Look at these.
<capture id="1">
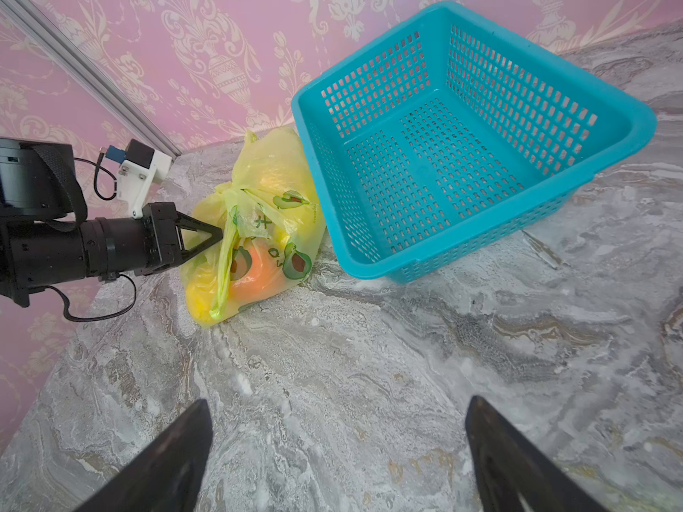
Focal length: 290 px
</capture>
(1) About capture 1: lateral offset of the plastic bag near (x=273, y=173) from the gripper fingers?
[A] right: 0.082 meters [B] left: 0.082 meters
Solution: B
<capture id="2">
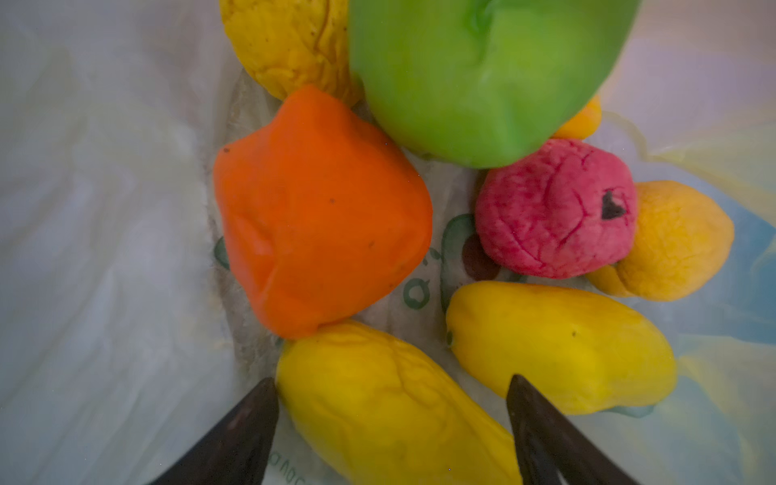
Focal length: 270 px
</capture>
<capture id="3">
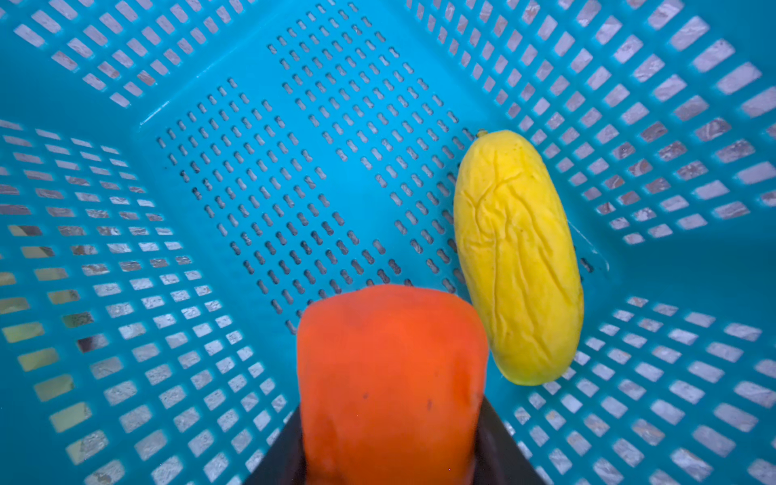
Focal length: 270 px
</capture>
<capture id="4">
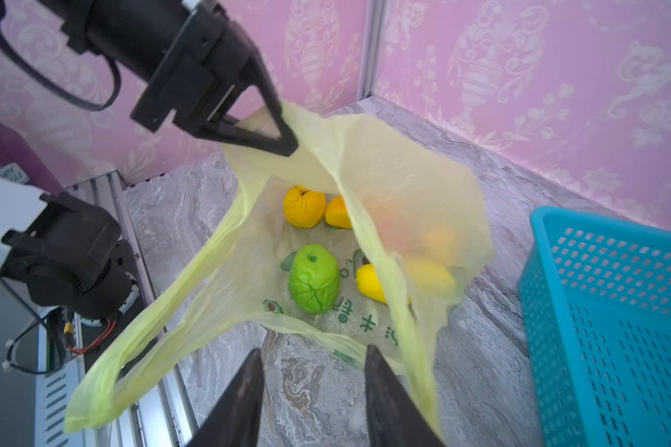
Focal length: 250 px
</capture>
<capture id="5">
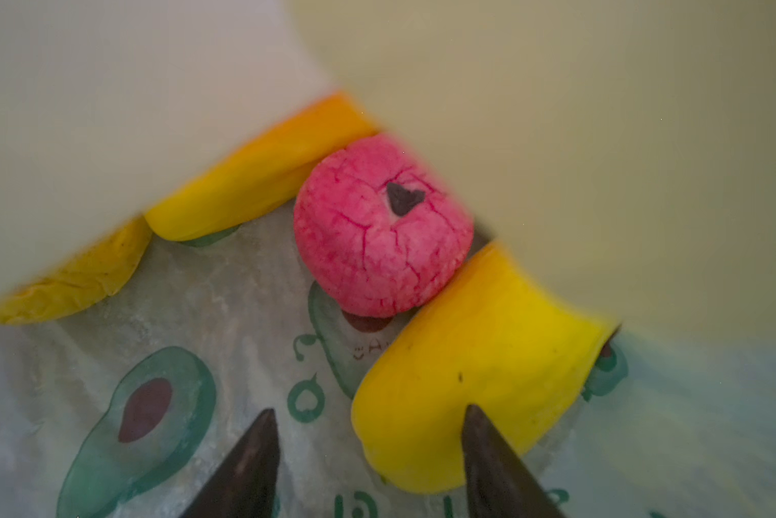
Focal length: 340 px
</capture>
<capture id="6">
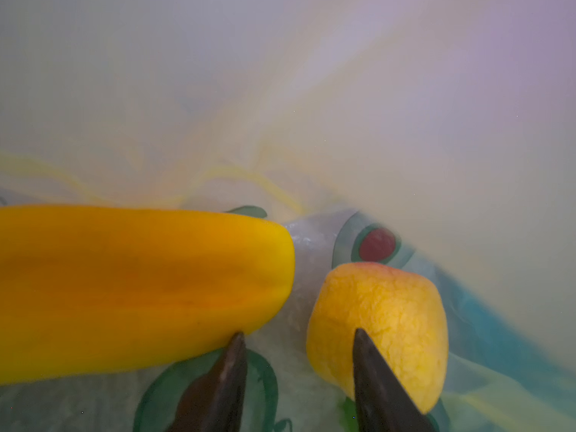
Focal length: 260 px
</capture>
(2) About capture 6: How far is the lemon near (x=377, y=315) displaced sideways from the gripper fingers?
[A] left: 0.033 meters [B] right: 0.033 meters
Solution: B
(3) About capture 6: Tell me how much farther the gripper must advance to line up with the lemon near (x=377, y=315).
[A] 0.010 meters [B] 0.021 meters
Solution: A
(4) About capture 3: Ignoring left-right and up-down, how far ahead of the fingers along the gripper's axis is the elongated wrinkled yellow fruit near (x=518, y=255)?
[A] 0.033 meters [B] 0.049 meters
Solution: B
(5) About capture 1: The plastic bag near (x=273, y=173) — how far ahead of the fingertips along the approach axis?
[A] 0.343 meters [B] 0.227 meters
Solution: A
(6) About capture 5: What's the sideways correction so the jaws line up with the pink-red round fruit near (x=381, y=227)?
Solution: right: 0.006 meters
